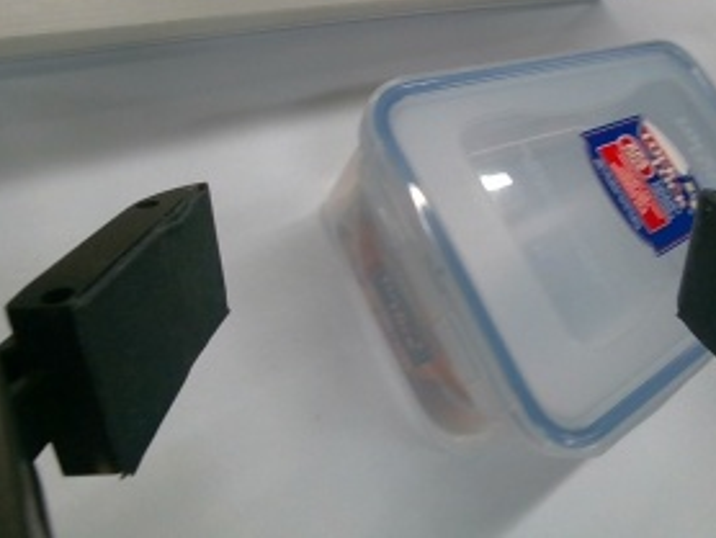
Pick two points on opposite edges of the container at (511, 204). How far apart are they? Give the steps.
Physical size ≈ 12.3 cm
Edges: (486, 67), (656, 405)
Size in the image = √((656 − 486)² + (405 − 67)²) = 378 px
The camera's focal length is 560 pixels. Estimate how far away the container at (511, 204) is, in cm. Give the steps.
Depth = focal length × physical size ÷ size in the image = 560 × 12.3 ÷ 378 = 18.2 cm
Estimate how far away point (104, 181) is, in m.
0.191
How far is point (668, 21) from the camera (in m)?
0.429
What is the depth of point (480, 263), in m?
0.159
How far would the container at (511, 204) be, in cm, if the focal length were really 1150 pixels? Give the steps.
Depth = focal length × physical size ÷ size in the image = 1150 × 12.3 ÷ 378 = 37.4 cm
